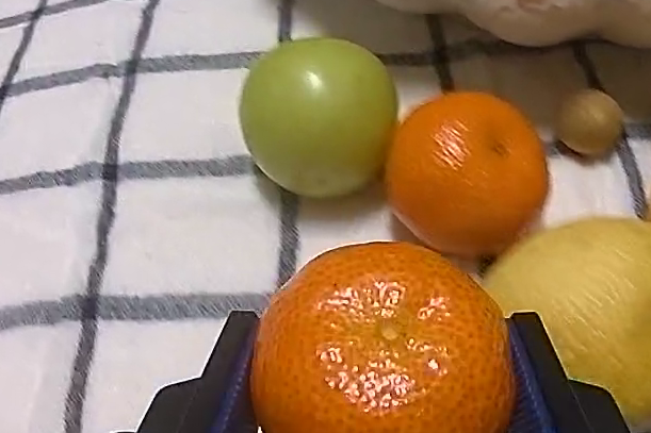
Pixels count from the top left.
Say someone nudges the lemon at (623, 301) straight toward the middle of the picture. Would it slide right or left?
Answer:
Left
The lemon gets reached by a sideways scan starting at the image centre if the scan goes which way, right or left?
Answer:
Right
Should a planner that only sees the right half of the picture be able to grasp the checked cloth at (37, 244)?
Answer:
No
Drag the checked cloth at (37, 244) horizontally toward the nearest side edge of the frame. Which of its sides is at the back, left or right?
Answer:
Right
